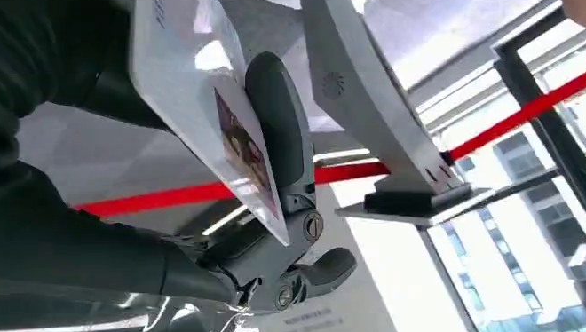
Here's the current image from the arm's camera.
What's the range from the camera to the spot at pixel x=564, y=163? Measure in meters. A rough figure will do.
2.81 meters
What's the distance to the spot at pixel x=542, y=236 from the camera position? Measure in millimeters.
3288 millimeters
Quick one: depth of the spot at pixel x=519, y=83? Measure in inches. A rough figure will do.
118 inches
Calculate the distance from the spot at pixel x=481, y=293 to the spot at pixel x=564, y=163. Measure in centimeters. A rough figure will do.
147 centimeters
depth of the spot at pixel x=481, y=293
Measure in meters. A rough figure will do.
3.62 meters
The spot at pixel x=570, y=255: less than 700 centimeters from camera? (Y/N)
Y
